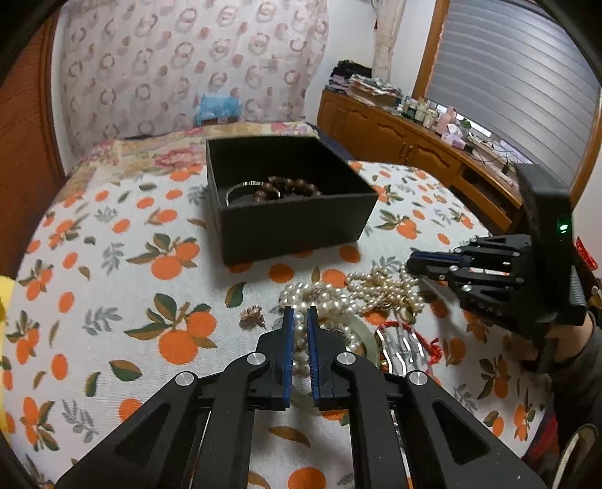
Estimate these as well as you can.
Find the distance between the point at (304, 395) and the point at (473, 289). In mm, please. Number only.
142
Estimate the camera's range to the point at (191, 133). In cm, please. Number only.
106.0
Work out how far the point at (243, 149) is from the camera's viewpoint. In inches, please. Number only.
8.9
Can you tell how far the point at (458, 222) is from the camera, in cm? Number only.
30.7
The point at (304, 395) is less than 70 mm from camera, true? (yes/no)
No
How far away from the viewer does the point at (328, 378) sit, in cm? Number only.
7.1
